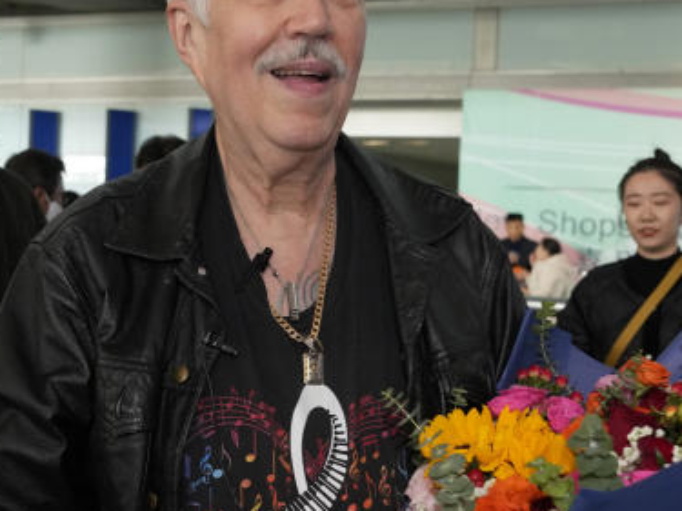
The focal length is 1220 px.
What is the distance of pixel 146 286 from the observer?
151 cm

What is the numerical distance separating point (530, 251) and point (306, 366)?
9.96 meters

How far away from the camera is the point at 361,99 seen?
1244cm

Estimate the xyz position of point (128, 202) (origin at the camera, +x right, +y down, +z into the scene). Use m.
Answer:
(-0.28, -0.07, 1.58)

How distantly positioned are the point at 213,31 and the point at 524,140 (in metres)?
10.4

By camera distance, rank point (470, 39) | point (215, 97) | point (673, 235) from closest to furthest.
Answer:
point (215, 97)
point (673, 235)
point (470, 39)

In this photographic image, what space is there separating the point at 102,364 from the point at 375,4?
36.3ft

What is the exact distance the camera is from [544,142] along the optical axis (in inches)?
460

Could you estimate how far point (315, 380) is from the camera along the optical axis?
153 cm

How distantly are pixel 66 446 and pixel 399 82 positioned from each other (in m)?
11.1

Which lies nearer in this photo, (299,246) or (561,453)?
(561,453)

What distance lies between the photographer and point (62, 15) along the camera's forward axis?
1377 cm

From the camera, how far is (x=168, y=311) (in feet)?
4.93

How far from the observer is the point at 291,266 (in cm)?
163

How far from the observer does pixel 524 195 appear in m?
11.8

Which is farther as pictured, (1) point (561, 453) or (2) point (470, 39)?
(2) point (470, 39)

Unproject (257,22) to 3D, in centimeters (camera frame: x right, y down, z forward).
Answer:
(-10, -28, 150)

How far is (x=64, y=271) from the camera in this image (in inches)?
58.7

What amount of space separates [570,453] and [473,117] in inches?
425

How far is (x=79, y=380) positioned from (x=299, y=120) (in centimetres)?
41

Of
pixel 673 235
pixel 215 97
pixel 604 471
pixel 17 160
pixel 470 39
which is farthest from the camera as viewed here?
pixel 470 39

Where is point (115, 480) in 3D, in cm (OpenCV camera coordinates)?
(-27, 27, 143)

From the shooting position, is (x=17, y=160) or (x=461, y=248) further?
(x=17, y=160)
